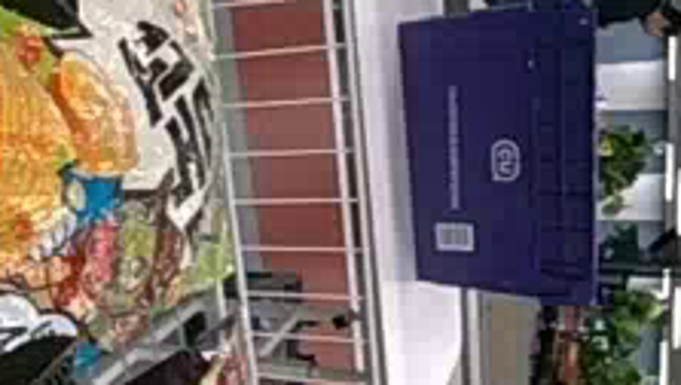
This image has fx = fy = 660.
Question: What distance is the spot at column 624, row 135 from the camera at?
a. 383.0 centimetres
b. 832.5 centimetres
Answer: b

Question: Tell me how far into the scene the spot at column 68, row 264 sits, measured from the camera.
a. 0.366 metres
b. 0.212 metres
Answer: b

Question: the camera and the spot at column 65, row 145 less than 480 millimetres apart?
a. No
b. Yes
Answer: b

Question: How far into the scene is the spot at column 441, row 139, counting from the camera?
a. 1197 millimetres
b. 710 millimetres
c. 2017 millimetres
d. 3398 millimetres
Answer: a

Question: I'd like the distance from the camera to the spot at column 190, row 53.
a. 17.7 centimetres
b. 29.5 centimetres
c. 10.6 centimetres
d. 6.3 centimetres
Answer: b

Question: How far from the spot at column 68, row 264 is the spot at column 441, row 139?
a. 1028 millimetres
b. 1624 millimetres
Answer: a

